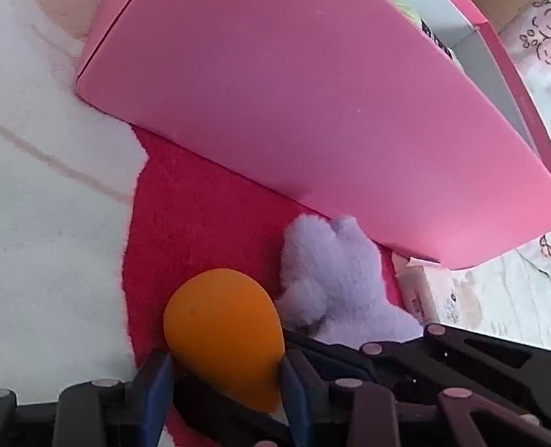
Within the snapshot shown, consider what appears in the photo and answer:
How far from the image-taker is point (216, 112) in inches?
7.85

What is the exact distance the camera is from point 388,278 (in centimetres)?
29.1

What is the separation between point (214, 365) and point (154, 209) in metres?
0.071

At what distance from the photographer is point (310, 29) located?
0.542 feet

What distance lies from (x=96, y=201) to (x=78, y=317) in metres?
0.045

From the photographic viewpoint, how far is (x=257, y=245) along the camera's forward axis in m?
0.219

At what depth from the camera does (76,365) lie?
136 mm

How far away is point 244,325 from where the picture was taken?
14.6cm

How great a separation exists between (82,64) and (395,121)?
0.131m

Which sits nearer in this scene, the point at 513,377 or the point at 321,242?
the point at 513,377

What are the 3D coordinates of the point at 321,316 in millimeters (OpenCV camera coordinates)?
(18, 37, 197)

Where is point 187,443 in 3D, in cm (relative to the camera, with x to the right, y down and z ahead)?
(-2.8, 7.2, 14.9)

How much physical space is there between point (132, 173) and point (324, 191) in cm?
10.0

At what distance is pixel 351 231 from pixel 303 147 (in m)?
0.043

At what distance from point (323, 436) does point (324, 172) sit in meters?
0.153

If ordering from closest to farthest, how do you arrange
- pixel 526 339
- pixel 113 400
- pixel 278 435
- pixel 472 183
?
pixel 113 400
pixel 278 435
pixel 472 183
pixel 526 339

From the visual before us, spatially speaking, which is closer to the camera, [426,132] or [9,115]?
[9,115]

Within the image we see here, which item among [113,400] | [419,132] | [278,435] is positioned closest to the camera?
[113,400]

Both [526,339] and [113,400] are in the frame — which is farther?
[526,339]

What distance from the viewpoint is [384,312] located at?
20.7 centimetres

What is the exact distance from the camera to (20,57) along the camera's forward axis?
175mm

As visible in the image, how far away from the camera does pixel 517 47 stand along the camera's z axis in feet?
1.435

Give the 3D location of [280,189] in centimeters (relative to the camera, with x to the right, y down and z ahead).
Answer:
(0.3, -1.7, 24.5)
